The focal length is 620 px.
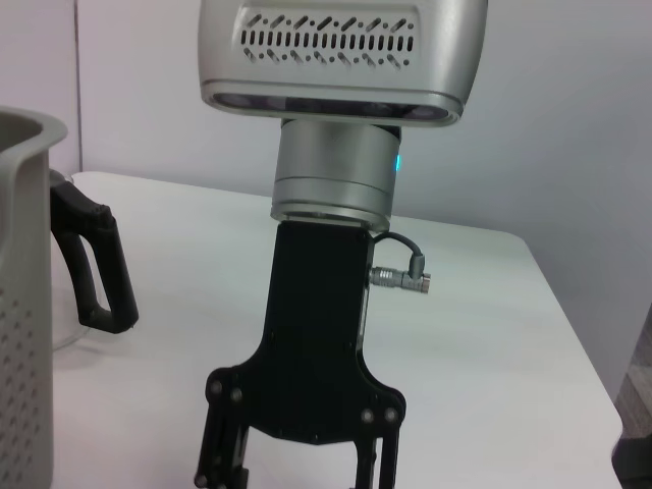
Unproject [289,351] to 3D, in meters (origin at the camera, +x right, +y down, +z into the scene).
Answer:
(-0.012, 0.043, 0.257)

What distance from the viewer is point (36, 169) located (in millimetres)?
245

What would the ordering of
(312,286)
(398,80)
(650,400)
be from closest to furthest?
(398,80) → (312,286) → (650,400)

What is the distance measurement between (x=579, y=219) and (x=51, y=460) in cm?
70.9

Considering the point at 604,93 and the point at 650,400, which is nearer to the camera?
the point at 604,93

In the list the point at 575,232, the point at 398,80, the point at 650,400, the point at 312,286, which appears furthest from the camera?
the point at 650,400

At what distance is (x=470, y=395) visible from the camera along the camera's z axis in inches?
18.28

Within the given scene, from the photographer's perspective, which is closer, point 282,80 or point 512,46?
point 282,80

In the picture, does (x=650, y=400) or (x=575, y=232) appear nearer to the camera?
(x=575, y=232)

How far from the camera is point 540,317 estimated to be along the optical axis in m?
0.601

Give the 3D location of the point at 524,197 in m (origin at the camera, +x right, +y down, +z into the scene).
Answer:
(0.267, -0.067, 0.815)

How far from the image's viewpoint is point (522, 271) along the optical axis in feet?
2.291

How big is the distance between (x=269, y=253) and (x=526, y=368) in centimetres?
27.9

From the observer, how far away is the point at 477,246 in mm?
749

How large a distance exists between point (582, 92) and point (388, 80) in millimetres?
636

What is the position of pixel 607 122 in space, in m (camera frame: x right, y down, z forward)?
(0.353, -0.154, 0.769)

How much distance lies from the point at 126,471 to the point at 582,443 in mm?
300

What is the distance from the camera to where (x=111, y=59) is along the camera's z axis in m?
0.774

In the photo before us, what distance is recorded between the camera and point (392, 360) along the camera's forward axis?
0.495m

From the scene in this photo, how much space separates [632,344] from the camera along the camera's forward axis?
35.25 inches

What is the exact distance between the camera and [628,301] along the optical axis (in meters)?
0.867

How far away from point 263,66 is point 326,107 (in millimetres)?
26

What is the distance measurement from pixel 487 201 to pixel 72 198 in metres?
0.561
